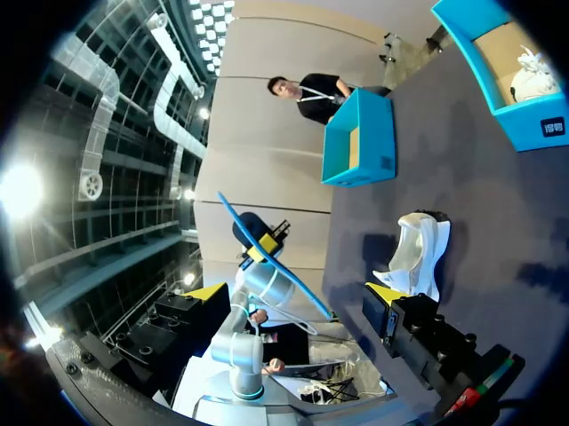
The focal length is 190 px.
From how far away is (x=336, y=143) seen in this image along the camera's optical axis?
85.5 centimetres

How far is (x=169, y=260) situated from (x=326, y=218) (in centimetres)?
623.2

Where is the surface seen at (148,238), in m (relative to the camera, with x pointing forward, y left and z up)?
(4.577, 4.732, -0.639)

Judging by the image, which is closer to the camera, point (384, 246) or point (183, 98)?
point (384, 246)

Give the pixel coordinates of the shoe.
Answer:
(422, 249)

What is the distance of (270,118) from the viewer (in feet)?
5.84

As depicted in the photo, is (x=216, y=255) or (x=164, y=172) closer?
(x=216, y=255)

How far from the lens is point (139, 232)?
401.7cm

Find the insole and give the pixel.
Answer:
[268,257]

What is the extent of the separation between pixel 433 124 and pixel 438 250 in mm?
320

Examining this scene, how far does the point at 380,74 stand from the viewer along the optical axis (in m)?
1.59

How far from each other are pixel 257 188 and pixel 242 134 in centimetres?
63.5

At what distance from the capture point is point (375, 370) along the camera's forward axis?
1.30 meters

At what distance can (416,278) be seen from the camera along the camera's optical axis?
301mm

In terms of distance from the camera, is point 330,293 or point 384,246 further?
point 330,293

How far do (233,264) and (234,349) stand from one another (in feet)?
5.72

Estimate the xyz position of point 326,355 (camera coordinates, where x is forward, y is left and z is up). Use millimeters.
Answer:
(1080, -213, -995)

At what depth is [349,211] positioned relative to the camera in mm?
858

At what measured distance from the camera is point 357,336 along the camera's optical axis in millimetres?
617
